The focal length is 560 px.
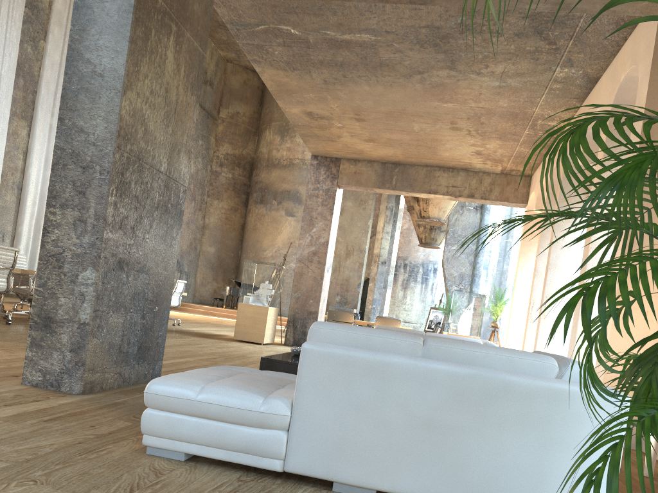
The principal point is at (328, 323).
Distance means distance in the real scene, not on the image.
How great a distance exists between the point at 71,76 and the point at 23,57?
1288cm

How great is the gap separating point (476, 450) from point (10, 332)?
6.11 metres

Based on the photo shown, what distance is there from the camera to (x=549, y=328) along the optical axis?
7.80 m

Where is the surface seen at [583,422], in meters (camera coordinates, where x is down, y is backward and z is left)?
(0.40, -2.25, -1.01)

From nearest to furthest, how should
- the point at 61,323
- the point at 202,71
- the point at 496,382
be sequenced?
the point at 496,382, the point at 61,323, the point at 202,71

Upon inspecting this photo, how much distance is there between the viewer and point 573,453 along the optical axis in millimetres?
2260

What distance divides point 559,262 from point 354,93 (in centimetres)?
369

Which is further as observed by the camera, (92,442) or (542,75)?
(542,75)

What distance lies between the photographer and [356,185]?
11132 mm

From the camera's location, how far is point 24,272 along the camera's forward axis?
313 inches

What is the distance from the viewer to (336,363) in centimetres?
243

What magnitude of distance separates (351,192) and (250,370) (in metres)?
15.6

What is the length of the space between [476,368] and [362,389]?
0.48m

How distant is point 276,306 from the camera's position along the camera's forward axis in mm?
36080

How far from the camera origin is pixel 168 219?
451 centimetres

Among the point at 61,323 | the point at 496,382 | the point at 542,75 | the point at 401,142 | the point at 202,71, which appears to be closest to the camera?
the point at 496,382

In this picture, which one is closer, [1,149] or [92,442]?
[92,442]

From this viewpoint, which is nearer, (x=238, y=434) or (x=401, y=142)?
(x=238, y=434)

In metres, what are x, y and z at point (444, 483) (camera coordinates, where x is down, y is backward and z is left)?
(0.67, -2.34, -0.48)

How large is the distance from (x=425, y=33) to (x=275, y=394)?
499 centimetres

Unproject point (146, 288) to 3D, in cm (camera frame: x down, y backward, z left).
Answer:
(-26, -431, 140)

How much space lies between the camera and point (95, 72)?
12.1ft

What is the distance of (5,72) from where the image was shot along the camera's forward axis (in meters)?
13.3
